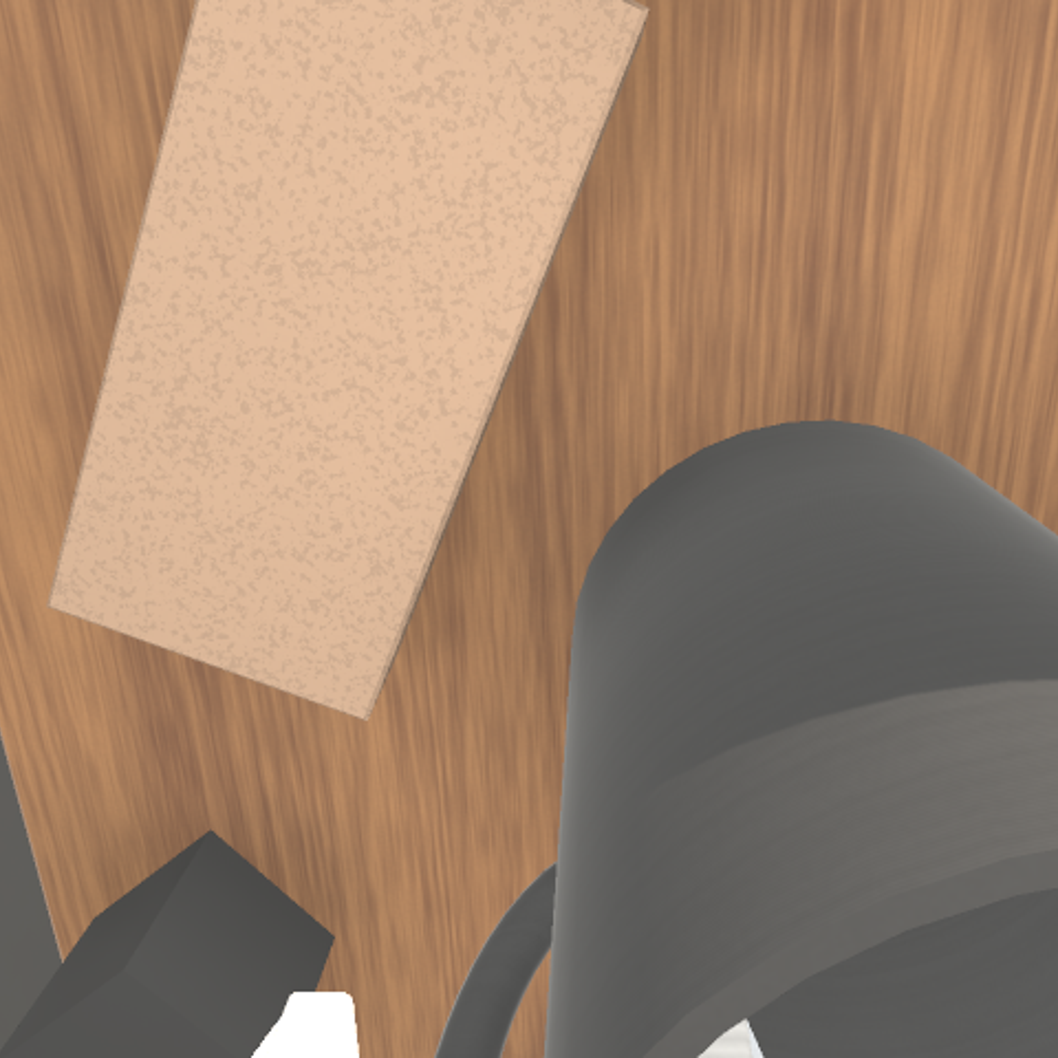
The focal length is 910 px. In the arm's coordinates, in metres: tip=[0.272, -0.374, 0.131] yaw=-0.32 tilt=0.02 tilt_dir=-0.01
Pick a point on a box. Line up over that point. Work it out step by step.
Box: pixel (327, 320)
Spot straight below the gripper: (552, 699)
Gap right in the image ≈ -0.030 m
Gap up in the image ≈ 0.075 m
Image right, in the arm's axes = (cos(yaw), sin(yaw)) = (cos(-0.32), sin(-0.32)) = (0.949, -0.315)
Image up, in the arm's axes = (-sin(yaw), cos(yaw)) = (0.315, 0.949)
Move = gap right × image right + gap up × image up = -0.030 × (0.949, -0.315) + 0.075 × (0.315, 0.949) = (-0.005, 0.081) m
Target = tip + move = (0.272, -0.374) + (-0.005, 0.081) = (0.267, -0.293) m
Distance to move = √((-0.005)² + 0.081²) = 0.081 m
Lined up before moving (within 0.02 m)? 0.081 ≥ 0.02, so no
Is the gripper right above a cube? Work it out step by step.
Cube: pixel (179, 966)
Spot straight below the gripper: (552, 699)
Gap right in the image ≈ -0.065 m
Gap up in the image ≈ -0.037 m
Image right, in the arm's axes = (cos(yaw), sin(yaw)) = (cos(-0.32), sin(-0.32)) = (0.949, -0.315)
Image up, in the arm's axes = (-sin(yaw), cos(yaw)) = (0.315, 0.949)
Move = gap right × image right + gap up × image up = -0.065 × (0.949, -0.315) + (-0.037) × (0.315, 0.949) = (-0.073, -0.015) m
Target = tip + move = (0.272, -0.374) + (-0.073, -0.015) = (0.199, -0.389) m
Distance to move = √((-0.073)² + (-0.015)²) = 0.075 m
Lined up (within 0.02 m)? 0.075 ≥ 0.02, so no
